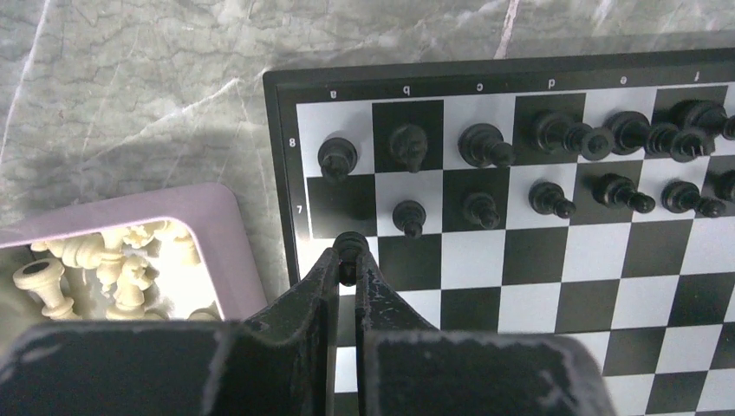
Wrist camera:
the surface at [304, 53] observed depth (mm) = 172
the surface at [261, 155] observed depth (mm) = 187
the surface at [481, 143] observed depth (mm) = 160
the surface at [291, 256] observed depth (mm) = 188
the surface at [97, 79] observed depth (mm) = 174
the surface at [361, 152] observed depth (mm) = 171
